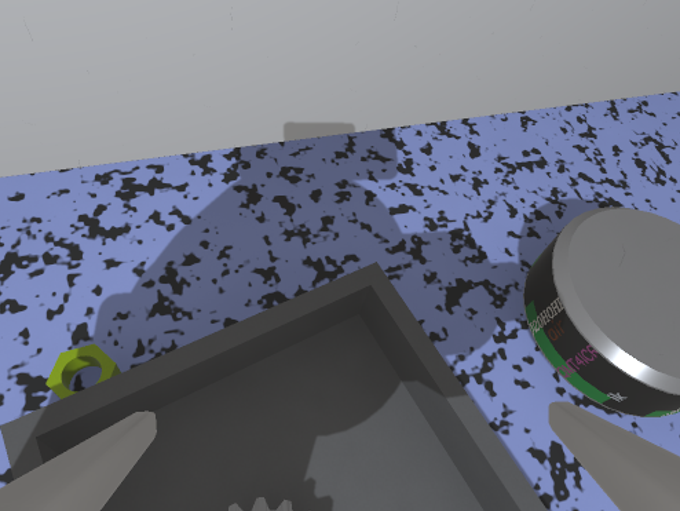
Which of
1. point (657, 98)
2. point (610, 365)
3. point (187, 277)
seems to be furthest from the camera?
point (657, 98)

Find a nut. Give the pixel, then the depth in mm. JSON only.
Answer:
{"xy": [76, 364], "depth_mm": 183}

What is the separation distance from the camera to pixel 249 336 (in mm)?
175

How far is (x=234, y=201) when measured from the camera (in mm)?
238

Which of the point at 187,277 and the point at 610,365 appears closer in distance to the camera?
the point at 610,365

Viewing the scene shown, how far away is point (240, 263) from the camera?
0.726 feet

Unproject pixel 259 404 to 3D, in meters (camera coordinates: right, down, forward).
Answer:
(-0.029, 0.054, 0.188)

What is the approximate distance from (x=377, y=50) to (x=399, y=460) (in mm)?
567

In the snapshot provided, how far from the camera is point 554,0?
2.196 feet

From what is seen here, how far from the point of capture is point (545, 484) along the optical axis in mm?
191

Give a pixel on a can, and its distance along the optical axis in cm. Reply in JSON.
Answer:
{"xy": [618, 310], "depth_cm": 19.5}

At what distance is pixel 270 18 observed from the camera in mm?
563

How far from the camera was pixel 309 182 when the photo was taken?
0.825ft

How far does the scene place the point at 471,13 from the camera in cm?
64.4

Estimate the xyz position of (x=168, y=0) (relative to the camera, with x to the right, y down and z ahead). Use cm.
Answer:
(-16.9, -25.1, 51.2)

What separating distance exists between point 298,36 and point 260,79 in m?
0.07

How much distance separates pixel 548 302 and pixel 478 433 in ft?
0.22

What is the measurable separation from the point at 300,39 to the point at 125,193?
0.43 m

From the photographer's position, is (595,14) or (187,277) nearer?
(187,277)
